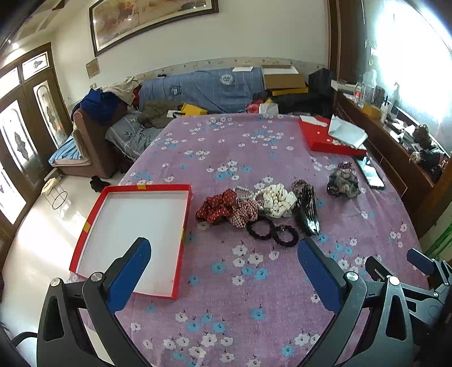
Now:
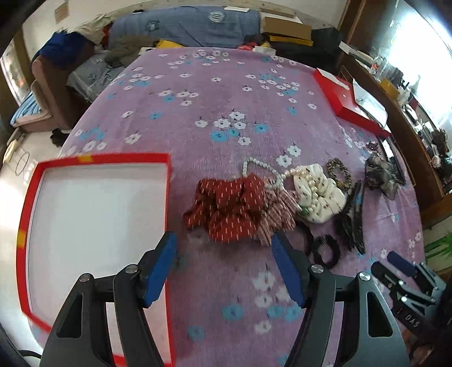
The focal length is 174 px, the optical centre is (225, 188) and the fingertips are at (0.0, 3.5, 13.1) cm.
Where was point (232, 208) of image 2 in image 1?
[219, 206]
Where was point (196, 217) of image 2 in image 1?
[201, 212]
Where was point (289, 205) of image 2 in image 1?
[254, 206]
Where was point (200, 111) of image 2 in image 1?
[210, 162]
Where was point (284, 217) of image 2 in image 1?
[249, 210]
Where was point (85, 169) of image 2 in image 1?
[139, 193]
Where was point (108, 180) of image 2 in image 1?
[154, 199]
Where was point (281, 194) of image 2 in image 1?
[250, 201]
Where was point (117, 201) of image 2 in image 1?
[160, 209]
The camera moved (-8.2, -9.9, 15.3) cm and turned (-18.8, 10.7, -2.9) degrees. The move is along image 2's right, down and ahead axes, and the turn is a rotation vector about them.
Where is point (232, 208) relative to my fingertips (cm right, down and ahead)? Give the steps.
In image 1: (219, 206)
Lens distortion: small
Corrected for the turn = (219, 206) rotated by (18.8, -10.7, 2.9) degrees = (186, 147)
Disparity in y = 147 − 208 = -61 px
Pixels from centre = 147 − 188 = -41 px
Depth = (focal length × move down − pixels from centre × move ahead) / disparity = (174 × (-9.9) − (-41) × 15.3) / (-61) = (-1722.6 − (-627.3)) / (-61) = -1095.3 / (-61) = 18.0 cm
Right of the camera = (x − centre x) × depth / focal length = (232 − 225) × 18.0 / 174 = 0.7 cm
Down from the camera = (y − centre y) × depth / focal length = (208 − 188) × 18.0 / 174 = 2.1 cm
From the fingertips = (right, down, depth) − fingertips = (0.7, 2.1, 18.0) − (0.0, 3.5, 13.1) = (0.7, -1.4, 4.9) cm
Between the fingers? no
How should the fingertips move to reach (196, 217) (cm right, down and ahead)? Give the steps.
In image 1: (201, 212)
Lens distortion: small
Corrected for the turn = (201, 212) rotated by (18.8, -10.7, 2.9) degrees = (166, 152)
Disparity in y = 152 − 217 = -65 px
Pixels from centre = 152 − 188 = -36 px
Depth = (focal length × move down − pixels from centre × move ahead) / disparity = (174 × (-9.9) − (-36) × 15.3) / (-65) = (-1722.6 − (-550.8)) / (-65) = -1171.8 / (-65) = 18.0 cm
Right of the camera = (x − centre x) × depth / focal length = (196 − 225) × 18.0 / 174 = -3.0 cm
Down from the camera = (y − centre y) × depth / focal length = (217 − 188) × 18.0 / 174 = 3.0 cm
From the fingertips = (right, down, depth) − fingertips = (-3.0, 3.0, 18.0) − (0.0, 3.5, 13.1) = (-3.0, -0.5, 4.9) cm
Between the fingers? no
